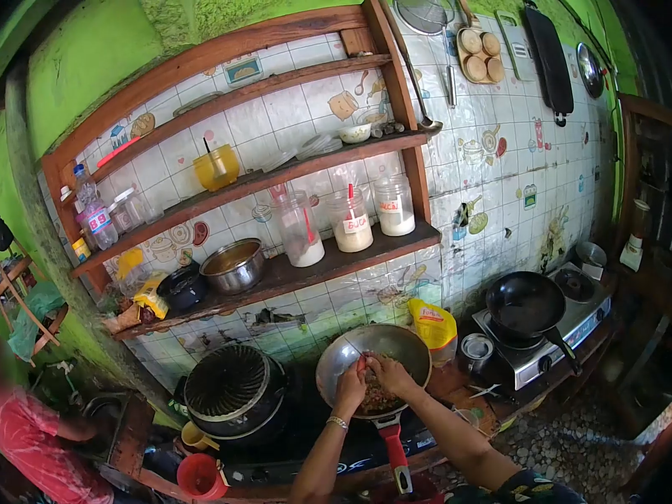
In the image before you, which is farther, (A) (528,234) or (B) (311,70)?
(A) (528,234)

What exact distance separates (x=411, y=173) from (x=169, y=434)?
1.61 meters

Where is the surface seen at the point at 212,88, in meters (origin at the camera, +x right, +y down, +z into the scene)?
(-0.293, -0.405, 0.483)

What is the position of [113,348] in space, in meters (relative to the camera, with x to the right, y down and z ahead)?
(-0.708, 0.307, 0.550)

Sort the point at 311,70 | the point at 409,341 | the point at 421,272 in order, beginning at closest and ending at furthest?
the point at 311,70, the point at 409,341, the point at 421,272

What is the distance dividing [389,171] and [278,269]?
39.4 cm

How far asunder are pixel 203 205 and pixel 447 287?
2.737ft

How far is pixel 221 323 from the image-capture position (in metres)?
0.78

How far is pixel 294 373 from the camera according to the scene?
63.6 cm

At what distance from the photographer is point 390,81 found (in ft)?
1.74

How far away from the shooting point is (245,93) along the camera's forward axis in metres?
0.45

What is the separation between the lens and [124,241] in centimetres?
47.0

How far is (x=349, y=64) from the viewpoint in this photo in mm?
456

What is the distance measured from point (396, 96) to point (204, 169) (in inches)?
19.16

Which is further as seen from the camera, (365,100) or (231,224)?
(231,224)

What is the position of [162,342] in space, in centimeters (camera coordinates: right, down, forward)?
(-65.6, 34.2, 77.3)

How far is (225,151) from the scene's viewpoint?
1.666ft

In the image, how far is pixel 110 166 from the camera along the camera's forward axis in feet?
1.44

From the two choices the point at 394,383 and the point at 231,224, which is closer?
the point at 394,383

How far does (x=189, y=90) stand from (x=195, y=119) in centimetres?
11.0

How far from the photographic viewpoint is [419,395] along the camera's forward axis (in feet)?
1.36

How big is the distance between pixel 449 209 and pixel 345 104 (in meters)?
0.45

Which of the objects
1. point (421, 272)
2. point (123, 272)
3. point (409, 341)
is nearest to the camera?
point (123, 272)
